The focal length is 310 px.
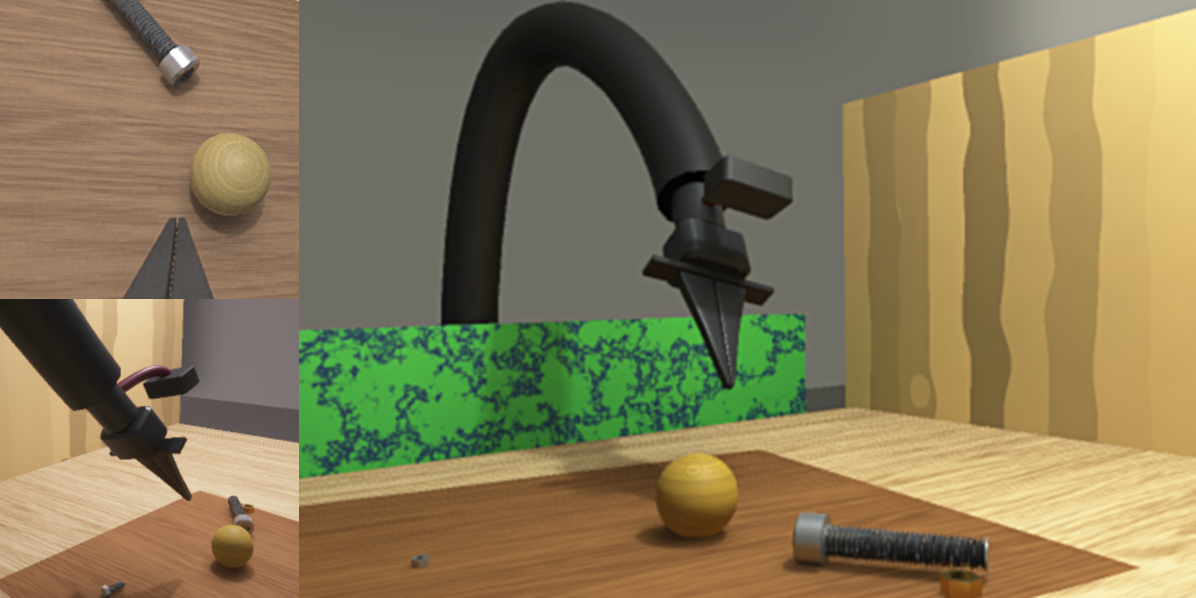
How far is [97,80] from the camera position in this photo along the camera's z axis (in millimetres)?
258

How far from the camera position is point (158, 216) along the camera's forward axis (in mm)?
232

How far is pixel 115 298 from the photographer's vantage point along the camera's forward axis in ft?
0.708

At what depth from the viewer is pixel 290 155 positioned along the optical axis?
0.828 ft

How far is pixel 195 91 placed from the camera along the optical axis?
0.262 metres

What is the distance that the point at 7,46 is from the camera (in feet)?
0.852

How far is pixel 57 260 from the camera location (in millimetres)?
220
